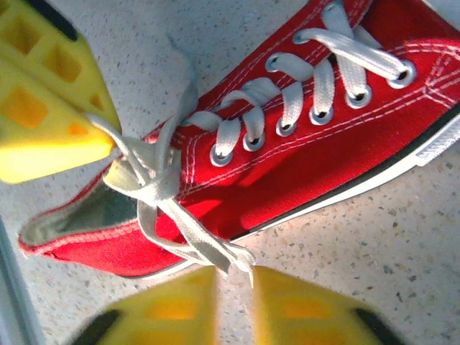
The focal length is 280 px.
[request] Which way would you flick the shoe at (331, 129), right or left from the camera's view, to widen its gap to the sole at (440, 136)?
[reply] left
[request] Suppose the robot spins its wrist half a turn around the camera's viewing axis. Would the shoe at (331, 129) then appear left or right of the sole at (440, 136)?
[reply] right
